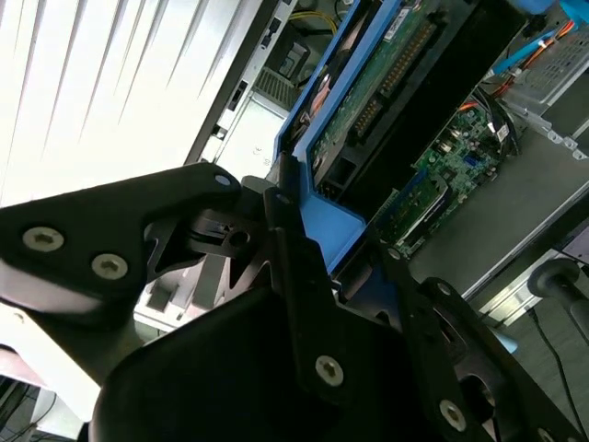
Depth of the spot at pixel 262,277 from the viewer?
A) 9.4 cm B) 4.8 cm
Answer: A
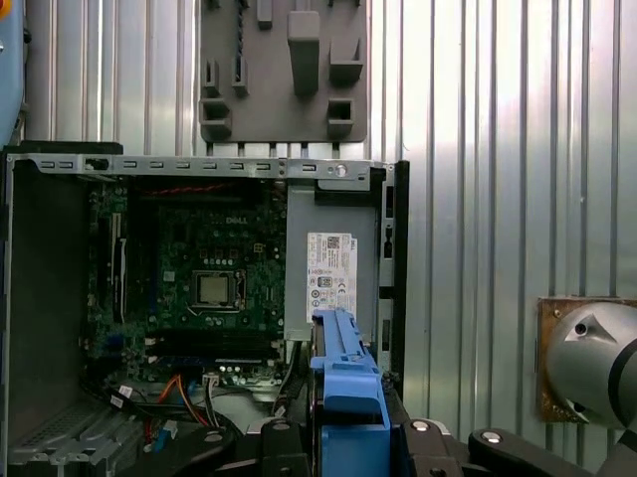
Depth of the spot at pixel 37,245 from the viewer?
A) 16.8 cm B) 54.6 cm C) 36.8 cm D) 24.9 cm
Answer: C
